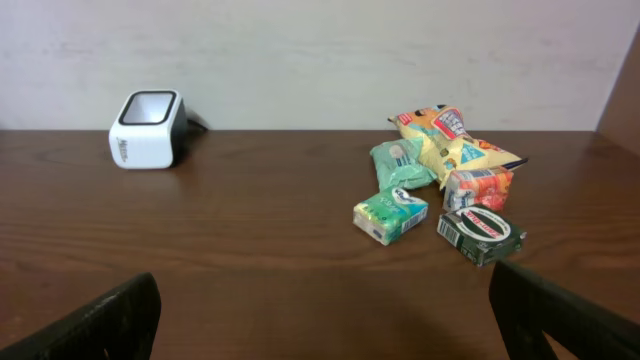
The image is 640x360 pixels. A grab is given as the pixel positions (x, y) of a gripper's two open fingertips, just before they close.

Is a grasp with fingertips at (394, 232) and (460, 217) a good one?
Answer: No

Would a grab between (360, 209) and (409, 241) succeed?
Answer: Yes

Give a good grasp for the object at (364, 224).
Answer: [[363, 237], [431, 219]]

